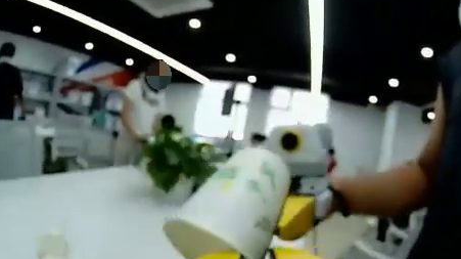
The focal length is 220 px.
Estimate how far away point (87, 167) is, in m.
1.66
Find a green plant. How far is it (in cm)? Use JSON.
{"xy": [172, 157], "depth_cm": 79.3}
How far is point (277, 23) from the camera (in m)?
2.96
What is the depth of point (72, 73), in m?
3.58
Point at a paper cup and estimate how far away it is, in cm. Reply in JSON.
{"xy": [231, 213], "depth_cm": 10.9}
